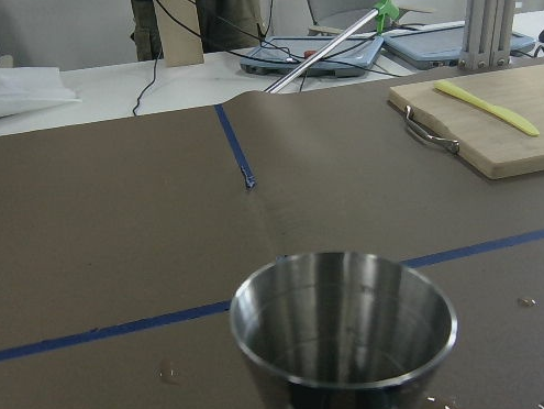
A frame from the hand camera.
Input: how far between the surface at column 47, row 159 and the surface at column 255, row 151
Output: About 233 mm.
Input: How far is the surface at column 347, row 64 from where the picture was taken?
Output: About 1062 mm.
Input: the surface at column 255, row 151 vs the surface at column 501, row 382, which is further away
Output: The surface at column 255, row 151.
Input: Distance from camera: which is greater, the surface at column 514, row 408 or the surface at column 10, row 143?
Output: The surface at column 10, row 143.
Input: How far is it from the surface at column 514, row 408 over to the surface at column 347, row 64?
Output: About 893 mm.
Input: What is the depth value of the surface at column 47, row 159?
Output: About 582 mm.
Input: I'd like the distance from the camera to the surface at column 436, row 69.
Output: About 737 mm.
